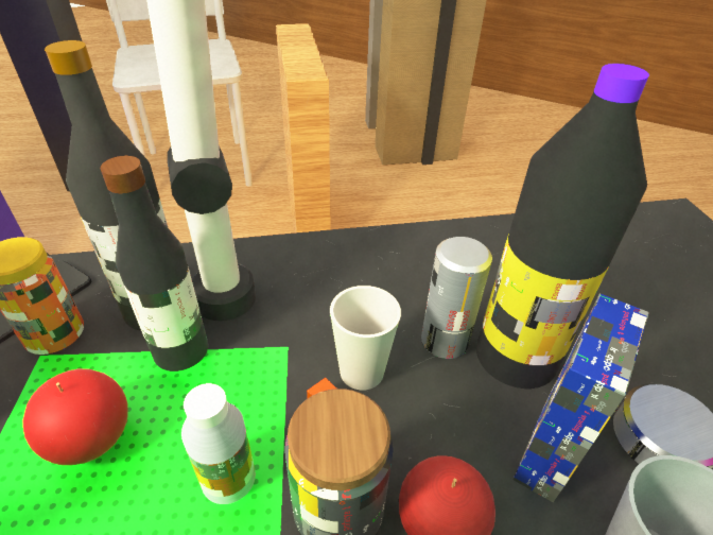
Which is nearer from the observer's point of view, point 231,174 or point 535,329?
point 535,329

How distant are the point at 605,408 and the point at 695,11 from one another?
2636 mm

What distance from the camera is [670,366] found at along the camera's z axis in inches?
21.65

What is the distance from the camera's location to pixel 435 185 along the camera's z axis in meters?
2.10

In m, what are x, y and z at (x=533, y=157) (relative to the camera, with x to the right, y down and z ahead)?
(0.143, -0.089, 0.409)

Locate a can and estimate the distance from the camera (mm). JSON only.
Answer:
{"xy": [667, 426], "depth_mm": 455}

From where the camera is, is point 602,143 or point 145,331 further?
point 145,331

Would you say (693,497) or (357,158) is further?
(357,158)

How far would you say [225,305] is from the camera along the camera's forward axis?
0.56m

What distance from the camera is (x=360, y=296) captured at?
49.7 cm

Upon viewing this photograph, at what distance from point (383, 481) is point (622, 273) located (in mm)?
481

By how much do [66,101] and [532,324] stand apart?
0.45m

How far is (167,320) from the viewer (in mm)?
473

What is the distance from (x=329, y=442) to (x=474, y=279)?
0.699ft

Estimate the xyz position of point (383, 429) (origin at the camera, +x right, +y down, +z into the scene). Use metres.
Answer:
(0.018, 0.111, 0.341)

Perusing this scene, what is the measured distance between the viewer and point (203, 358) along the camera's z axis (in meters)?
0.54

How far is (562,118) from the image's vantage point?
2604 mm

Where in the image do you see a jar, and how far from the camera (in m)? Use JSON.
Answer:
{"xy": [31, 294], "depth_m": 0.479}

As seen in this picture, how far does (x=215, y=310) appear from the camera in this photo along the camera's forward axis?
0.56 metres

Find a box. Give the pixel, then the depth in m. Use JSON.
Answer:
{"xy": [583, 396], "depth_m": 0.348}
